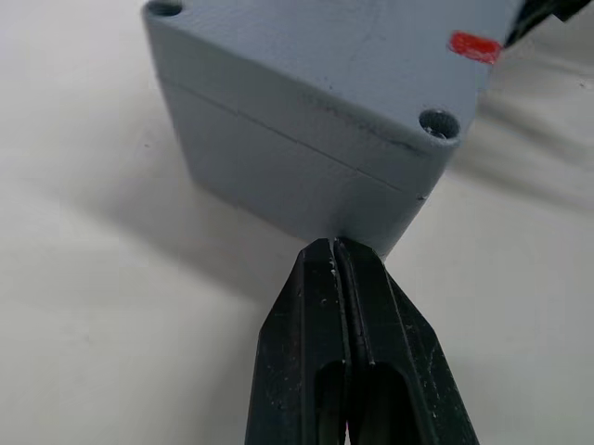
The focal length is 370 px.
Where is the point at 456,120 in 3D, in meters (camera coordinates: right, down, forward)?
(0.029, -0.018, 0.065)

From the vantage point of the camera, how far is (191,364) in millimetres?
94

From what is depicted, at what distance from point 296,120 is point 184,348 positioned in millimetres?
66

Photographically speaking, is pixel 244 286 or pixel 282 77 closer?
pixel 282 77

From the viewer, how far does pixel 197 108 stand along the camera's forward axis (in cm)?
8.5

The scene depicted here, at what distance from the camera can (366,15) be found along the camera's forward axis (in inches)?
3.24

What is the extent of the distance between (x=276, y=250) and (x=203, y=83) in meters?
0.05

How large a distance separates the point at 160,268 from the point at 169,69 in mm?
56

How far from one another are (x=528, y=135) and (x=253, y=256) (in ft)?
0.41

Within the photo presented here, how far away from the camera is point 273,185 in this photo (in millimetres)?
98

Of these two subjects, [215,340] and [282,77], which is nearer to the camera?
[282,77]

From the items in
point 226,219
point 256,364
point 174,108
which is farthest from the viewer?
point 226,219

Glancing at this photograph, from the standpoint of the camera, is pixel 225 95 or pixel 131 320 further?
pixel 131 320

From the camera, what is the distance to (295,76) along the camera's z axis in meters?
0.07

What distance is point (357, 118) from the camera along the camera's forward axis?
66mm

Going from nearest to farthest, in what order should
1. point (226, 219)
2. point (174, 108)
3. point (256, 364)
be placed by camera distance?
point (256, 364)
point (174, 108)
point (226, 219)

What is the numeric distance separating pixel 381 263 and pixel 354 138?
27mm

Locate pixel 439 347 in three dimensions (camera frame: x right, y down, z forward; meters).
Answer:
(0.024, 0.021, 0.061)

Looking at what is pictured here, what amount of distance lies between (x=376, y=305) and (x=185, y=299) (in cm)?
6.0

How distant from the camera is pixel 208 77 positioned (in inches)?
2.97

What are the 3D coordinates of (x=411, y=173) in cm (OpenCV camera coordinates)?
(2.2, -0.9, 7.0)

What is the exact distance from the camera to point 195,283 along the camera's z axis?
0.11 m

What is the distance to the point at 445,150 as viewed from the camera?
0.06 metres
